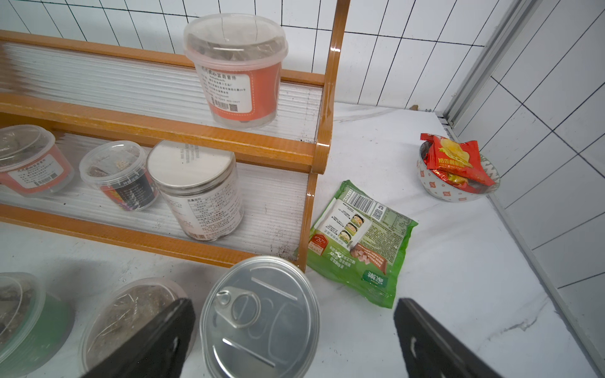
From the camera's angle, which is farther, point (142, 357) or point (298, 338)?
point (298, 338)

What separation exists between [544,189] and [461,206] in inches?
5.68

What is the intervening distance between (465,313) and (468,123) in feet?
1.471

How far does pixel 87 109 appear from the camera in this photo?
19.7 cm

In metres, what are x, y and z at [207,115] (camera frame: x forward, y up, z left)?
(0.212, 0.069, 0.089)

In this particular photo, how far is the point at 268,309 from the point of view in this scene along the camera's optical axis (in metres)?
0.136

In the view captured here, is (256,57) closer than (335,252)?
Yes

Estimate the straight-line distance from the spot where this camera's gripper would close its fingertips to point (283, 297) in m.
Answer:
0.050

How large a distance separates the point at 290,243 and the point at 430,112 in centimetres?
50.2

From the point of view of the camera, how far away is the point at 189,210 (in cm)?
23.1

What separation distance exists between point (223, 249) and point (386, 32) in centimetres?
52.7

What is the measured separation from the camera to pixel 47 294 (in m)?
0.201

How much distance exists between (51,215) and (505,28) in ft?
2.761

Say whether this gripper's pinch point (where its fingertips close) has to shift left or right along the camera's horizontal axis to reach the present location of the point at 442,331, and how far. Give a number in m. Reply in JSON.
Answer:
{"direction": "right", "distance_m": 0.051}

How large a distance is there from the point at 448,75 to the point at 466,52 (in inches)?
1.95

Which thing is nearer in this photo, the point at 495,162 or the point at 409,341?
the point at 409,341

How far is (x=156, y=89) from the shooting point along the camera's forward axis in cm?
23.2

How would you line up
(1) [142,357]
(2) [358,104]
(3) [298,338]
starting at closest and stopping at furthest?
(1) [142,357], (3) [298,338], (2) [358,104]

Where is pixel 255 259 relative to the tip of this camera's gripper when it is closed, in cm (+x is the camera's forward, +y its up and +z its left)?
(5.8, 0.3, 3.0)

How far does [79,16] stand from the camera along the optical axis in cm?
48.1

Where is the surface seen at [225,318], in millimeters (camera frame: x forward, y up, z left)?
(132, -75, 43)

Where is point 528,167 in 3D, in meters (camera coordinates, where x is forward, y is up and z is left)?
(0.387, 0.037, -0.426)

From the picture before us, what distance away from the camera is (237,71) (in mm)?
169

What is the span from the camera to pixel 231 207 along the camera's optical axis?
0.853 feet

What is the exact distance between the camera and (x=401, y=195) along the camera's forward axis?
1.199 ft

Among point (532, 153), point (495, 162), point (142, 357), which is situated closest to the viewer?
point (142, 357)

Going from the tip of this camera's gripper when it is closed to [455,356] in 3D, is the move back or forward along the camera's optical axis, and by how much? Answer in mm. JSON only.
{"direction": "back", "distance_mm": 30}
